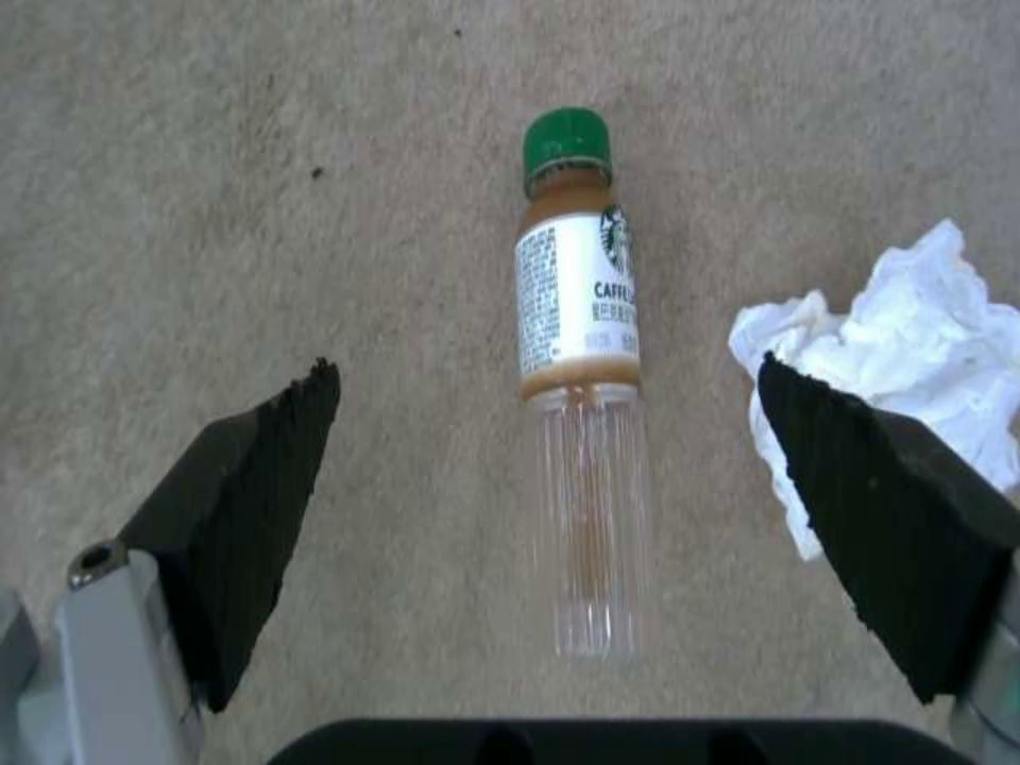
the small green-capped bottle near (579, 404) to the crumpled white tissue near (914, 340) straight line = 0.134 meters
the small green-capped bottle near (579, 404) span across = 0.048 meters
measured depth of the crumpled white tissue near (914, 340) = 0.205 meters
